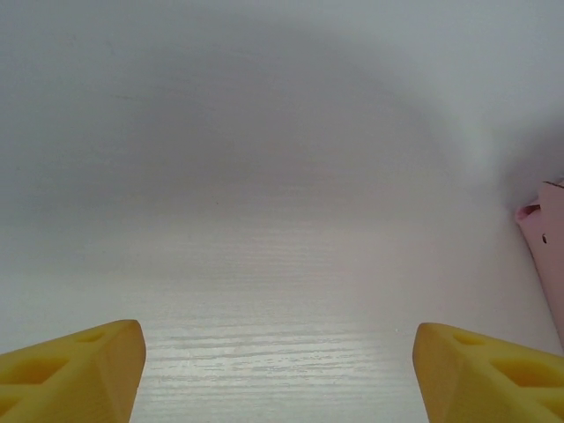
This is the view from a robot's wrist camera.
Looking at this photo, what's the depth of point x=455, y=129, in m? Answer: 0.182m
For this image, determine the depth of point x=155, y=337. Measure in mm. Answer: 147mm
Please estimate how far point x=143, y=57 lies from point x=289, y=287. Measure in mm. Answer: 117mm
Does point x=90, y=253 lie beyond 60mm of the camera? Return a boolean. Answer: True
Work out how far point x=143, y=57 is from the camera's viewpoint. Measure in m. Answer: 0.138m
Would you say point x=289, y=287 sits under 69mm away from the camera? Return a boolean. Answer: False
